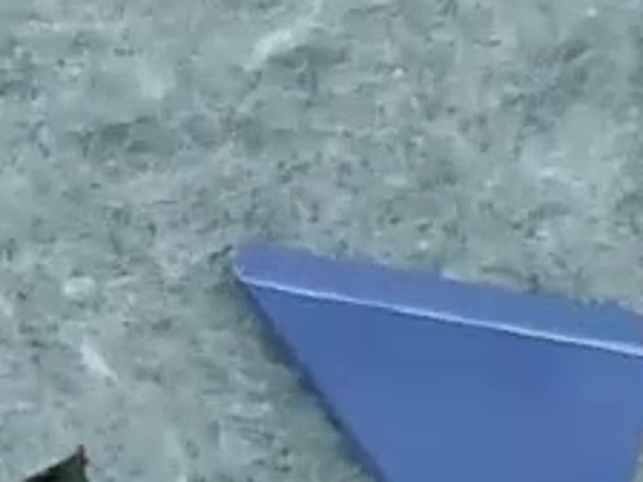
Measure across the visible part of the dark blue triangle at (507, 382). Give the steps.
Physical size ≈ 3.1 cm
Endpoints: (377, 478), (616, 304)
Size in pixels = √((616 − 377)² + (478 − 304)²) = 296 px
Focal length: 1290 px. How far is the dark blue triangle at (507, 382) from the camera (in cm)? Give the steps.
Distance = focal length × physical size ÷ size in pixels = 1290 × 3.1 ÷ 296 = 13.5 cm
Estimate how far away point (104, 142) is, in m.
0.135
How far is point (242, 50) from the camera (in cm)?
13.1
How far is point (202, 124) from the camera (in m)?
0.134
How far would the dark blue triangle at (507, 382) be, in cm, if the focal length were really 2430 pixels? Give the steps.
Distance = focal length × physical size ÷ size in pixels = 2430 × 3.1 ÷ 296 = 25.4 cm
